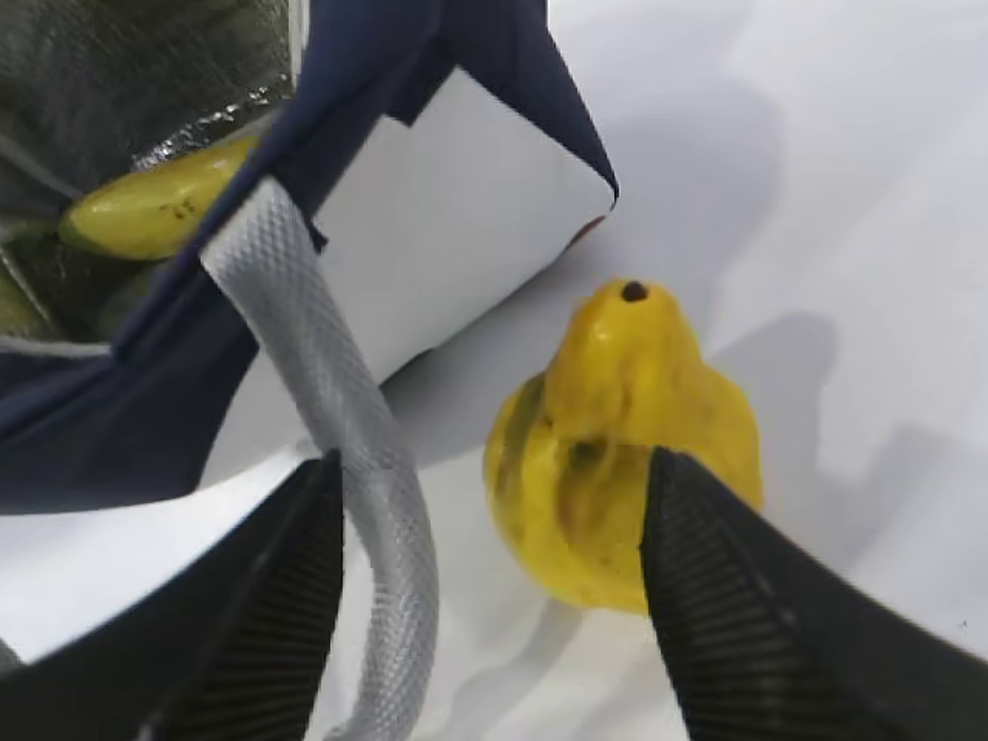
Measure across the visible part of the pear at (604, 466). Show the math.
Physical span ≈ 6.8 cm
Edges: (513, 551), (713, 368)
Apparent span = sqrt((713 - 513)^2 + (551 - 368)^2) = 271 px
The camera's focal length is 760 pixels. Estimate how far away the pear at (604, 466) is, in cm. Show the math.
Depth = focal length * physical span / apparent span = 760 * 6.8 / 271 = 19.1 cm
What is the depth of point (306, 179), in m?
0.144
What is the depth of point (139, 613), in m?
0.076
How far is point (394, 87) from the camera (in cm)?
15.8
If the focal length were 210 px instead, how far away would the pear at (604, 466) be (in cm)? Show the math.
Depth = focal length * physical span / apparent span = 210 * 6.8 / 271 = 5.3 cm
